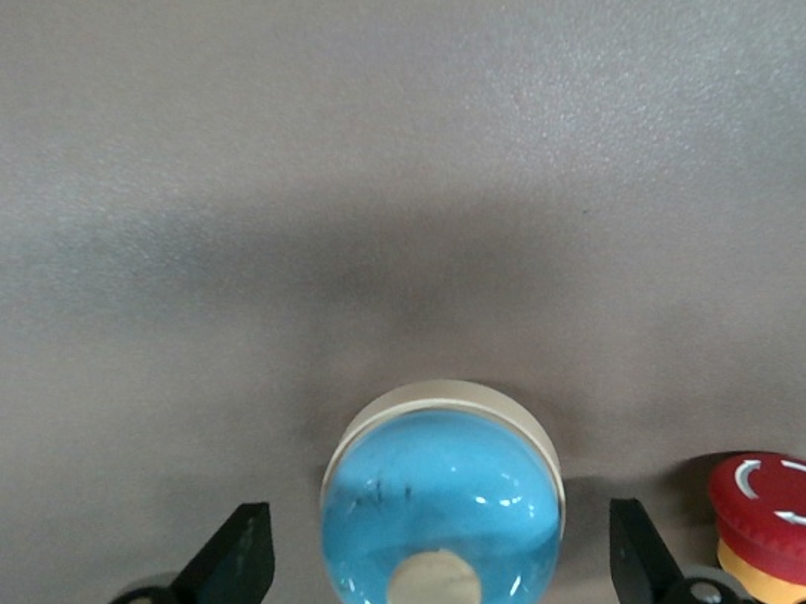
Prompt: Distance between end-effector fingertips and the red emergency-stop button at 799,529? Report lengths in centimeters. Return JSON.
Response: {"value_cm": 9.1}

